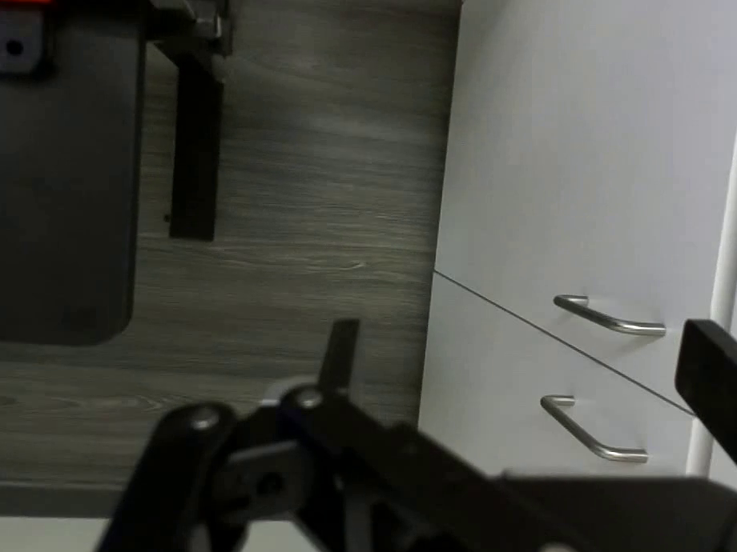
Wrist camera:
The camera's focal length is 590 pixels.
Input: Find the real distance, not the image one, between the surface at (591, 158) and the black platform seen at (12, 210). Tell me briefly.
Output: 397 millimeters or so.
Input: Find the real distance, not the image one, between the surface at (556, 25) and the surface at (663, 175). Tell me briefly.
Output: 268 millimeters or so.
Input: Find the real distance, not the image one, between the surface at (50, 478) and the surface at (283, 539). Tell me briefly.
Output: 423 millimeters or so.
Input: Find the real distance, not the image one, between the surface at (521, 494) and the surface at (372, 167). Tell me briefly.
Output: 991 millimeters or so.
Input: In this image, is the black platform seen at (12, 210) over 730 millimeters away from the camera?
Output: no
